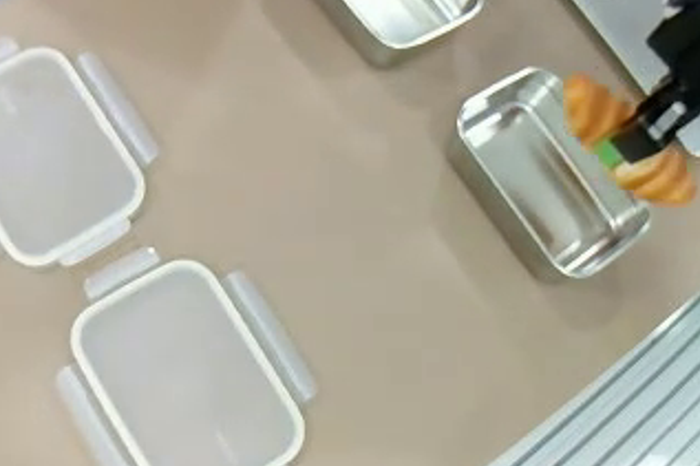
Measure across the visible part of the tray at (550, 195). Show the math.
True span ≈ 19.4 cm
Edges: (485, 91), (605, 266)
Span in the image = √((605 - 485)² + (266 - 91)²) = 212 px
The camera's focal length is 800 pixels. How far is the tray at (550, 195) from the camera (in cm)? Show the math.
Distance = focal length · true span / span in the image = 800 · 19.4 / 212 = 73.2 cm
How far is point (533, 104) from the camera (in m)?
0.747
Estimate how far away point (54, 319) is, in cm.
61.2
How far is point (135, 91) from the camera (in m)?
0.678
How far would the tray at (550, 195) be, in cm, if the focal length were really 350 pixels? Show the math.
Distance = focal length · true span / span in the image = 350 · 19.4 / 212 = 32.0 cm
